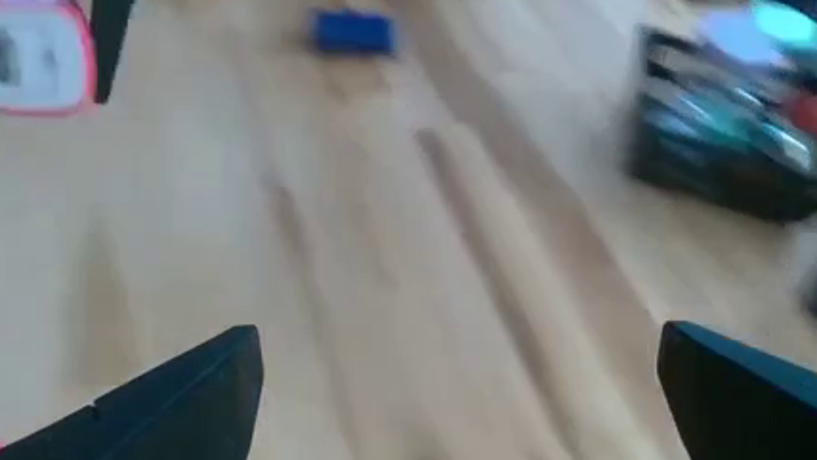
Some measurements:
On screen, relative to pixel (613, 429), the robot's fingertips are higher.
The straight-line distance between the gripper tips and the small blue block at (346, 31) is 0.378 m.
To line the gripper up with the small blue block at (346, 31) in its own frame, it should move 0.062 m to the left and 0.039 m up.
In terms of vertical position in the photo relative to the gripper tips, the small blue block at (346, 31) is further up.
